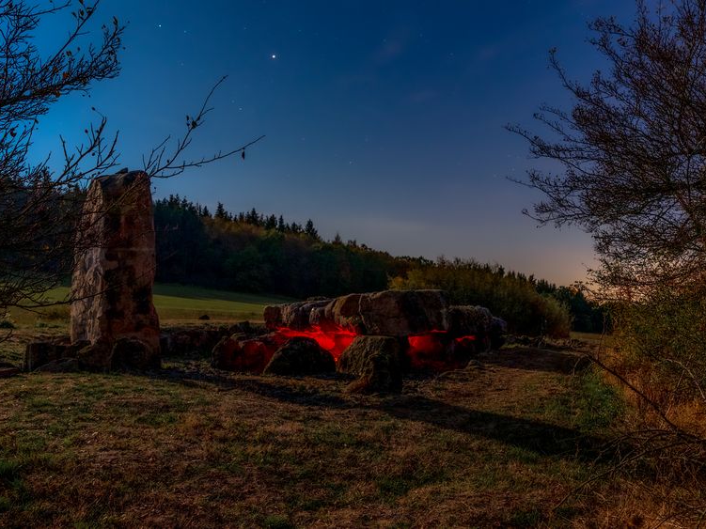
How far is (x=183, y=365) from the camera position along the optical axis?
10404 mm

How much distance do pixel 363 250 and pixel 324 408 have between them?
54.3 meters

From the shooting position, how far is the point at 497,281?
18.9 meters

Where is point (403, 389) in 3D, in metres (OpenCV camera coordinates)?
(0.87, 2.16, 8.61)

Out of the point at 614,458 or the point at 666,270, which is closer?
the point at 614,458

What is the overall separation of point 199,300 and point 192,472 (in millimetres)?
24550

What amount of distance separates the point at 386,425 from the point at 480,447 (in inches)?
47.8

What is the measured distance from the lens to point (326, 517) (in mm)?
3898

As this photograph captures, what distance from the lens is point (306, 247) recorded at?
5437cm

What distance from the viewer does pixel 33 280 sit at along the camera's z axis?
3552 millimetres

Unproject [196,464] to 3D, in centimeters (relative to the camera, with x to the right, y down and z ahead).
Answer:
(-147, 188, 462)

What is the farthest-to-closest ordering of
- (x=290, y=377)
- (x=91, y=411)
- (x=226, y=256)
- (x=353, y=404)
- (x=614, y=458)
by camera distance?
(x=226, y=256) > (x=290, y=377) > (x=353, y=404) > (x=91, y=411) > (x=614, y=458)

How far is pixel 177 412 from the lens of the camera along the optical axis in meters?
6.25

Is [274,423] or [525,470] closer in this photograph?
[525,470]

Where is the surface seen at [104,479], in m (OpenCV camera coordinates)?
(-2.13, 1.84, 4.18)

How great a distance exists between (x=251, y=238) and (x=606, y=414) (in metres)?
52.1

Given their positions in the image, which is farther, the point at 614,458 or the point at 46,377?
the point at 46,377

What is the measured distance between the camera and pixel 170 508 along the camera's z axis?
3.83m

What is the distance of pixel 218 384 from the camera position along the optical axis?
27.1ft

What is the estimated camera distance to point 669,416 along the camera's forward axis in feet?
18.5

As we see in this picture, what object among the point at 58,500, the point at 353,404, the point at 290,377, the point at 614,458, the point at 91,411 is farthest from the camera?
the point at 290,377

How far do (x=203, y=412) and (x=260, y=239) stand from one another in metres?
47.2

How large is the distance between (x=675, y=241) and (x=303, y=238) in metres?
57.3
